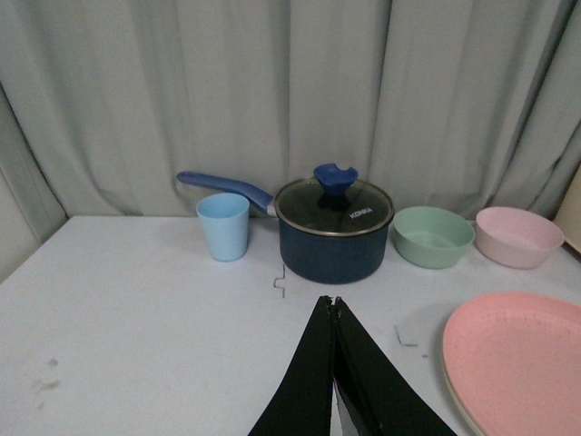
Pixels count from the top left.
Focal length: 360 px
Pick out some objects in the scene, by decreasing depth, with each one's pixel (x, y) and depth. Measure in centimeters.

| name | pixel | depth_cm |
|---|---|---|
| green bowl | [425, 236] | 58.9 |
| pink bowl | [508, 236] | 58.3 |
| light blue cup | [223, 217] | 55.9 |
| gray curtain | [465, 107] | 52.2 |
| dark blue saucepan | [339, 195] | 51.5 |
| pink plate | [512, 360] | 38.0 |

